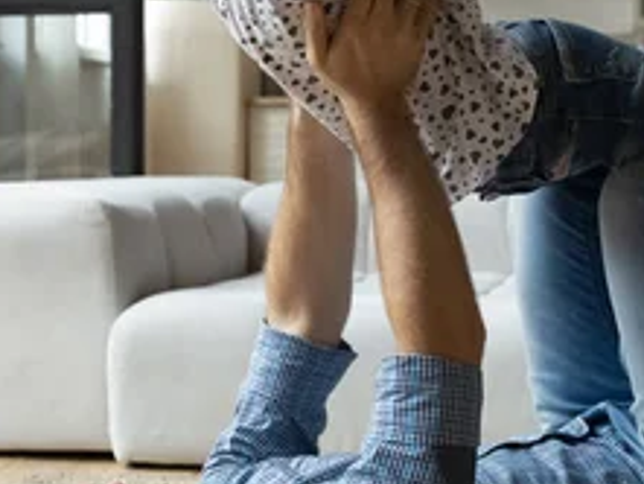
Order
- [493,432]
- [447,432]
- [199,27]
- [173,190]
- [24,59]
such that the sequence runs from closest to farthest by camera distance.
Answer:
[447,432] < [493,432] < [173,190] < [24,59] < [199,27]

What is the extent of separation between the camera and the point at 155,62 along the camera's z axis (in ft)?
30.3

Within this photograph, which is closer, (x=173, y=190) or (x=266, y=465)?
(x=266, y=465)

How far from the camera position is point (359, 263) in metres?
3.74

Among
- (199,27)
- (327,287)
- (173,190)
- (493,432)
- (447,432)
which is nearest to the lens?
(447,432)

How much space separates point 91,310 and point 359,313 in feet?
1.79

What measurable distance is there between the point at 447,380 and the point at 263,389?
1.21 ft

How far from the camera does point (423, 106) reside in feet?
6.16

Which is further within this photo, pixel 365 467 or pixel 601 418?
pixel 601 418

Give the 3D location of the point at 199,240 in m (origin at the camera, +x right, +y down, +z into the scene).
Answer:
(-0.26, 0.00, 3.64)

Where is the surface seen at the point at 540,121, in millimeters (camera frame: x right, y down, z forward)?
(248, -137, 1927)

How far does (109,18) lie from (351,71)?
2963mm

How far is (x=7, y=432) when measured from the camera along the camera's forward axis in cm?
333

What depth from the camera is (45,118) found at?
4.65 m

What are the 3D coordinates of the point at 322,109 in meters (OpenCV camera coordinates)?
(0.00, -0.15, 1.92)

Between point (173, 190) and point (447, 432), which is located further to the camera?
point (173, 190)

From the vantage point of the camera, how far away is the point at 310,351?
1.94m

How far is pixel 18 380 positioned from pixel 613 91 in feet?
5.57

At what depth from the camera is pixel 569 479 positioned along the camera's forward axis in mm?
1833

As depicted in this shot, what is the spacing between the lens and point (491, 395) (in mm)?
2992

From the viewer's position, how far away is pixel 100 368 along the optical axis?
128 inches

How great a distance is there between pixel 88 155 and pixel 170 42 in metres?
4.56

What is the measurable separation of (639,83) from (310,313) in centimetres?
47
